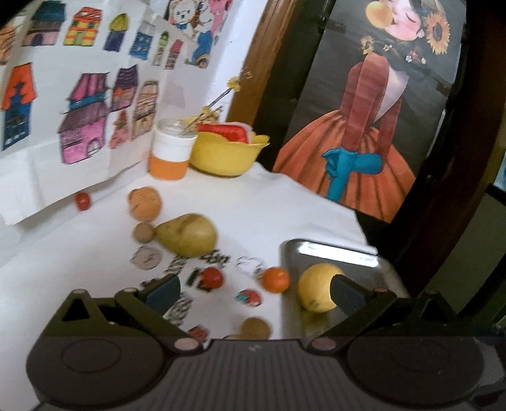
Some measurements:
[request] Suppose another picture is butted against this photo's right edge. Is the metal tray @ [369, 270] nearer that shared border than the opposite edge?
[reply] yes
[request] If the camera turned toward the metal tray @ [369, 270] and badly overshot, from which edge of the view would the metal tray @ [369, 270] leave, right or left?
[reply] left
